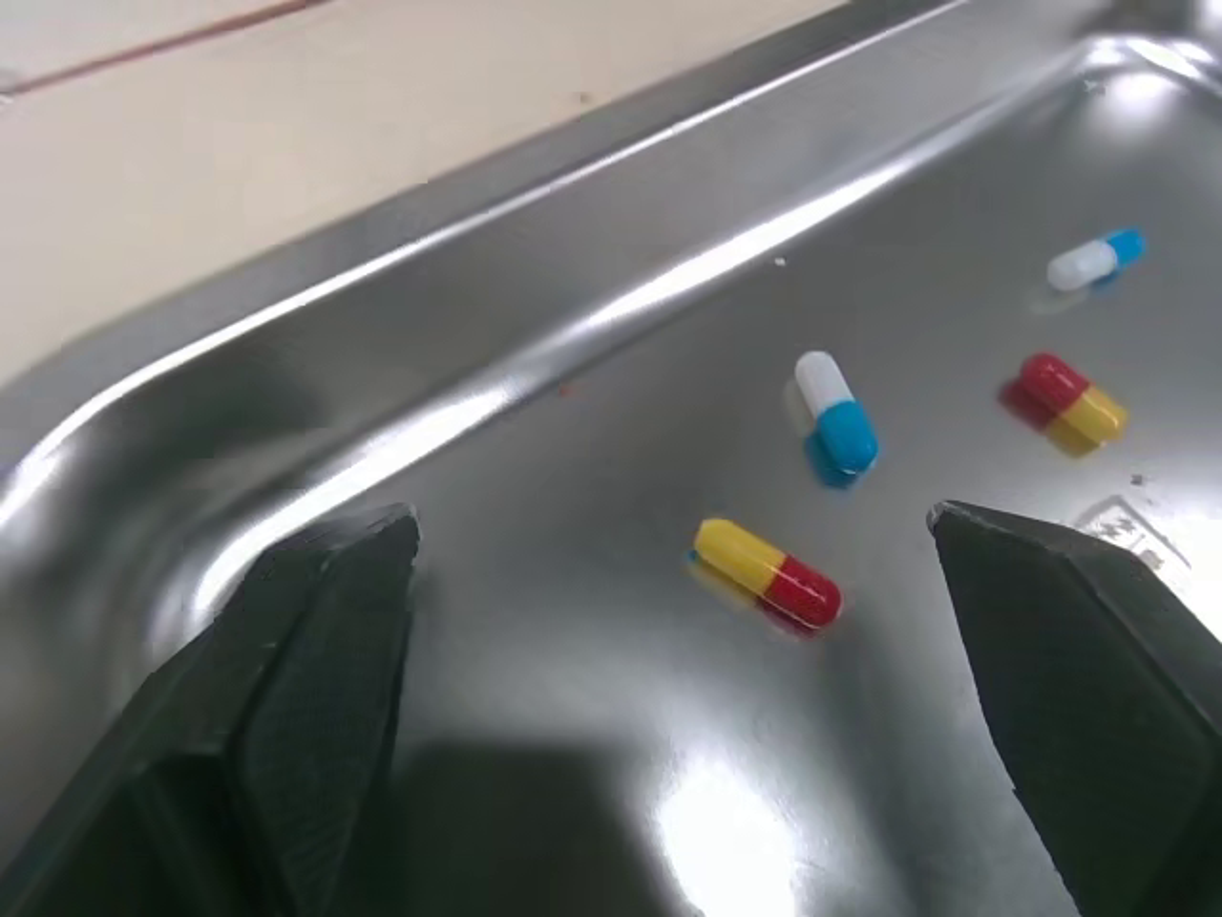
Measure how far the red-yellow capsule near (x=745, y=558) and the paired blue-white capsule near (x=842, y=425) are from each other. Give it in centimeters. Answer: 2.9cm
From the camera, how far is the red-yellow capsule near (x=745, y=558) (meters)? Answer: 0.110m
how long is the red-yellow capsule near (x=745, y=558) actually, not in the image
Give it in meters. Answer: 0.023m
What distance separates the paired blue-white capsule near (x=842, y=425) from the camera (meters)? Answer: 0.121m
